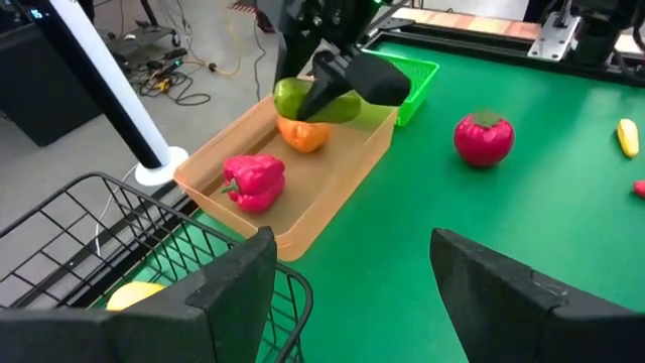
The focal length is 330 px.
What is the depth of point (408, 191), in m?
0.416
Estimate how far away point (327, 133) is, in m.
0.464
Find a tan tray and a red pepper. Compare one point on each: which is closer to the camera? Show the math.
Tan tray: pixel (316, 179), depth ~ 44.8 cm
Red pepper: pixel (254, 171), depth ~ 38.5 cm
Compare the depths: 38.5 < 44.8
Closer to the camera: red pepper
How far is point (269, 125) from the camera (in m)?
0.507
